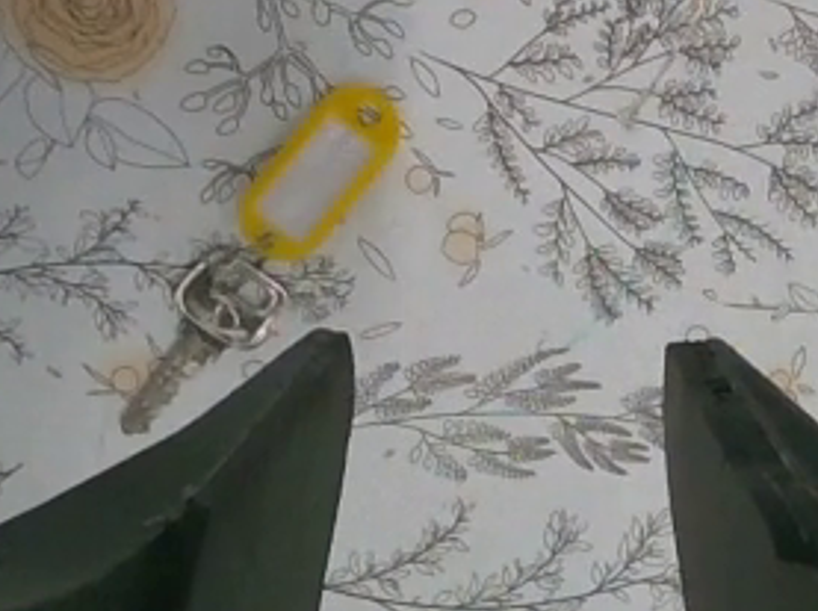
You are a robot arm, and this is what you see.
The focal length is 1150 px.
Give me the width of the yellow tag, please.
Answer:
2.1 centimetres
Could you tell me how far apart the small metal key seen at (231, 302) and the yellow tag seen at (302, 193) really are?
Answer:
3.3 centimetres
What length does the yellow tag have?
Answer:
4.9 centimetres
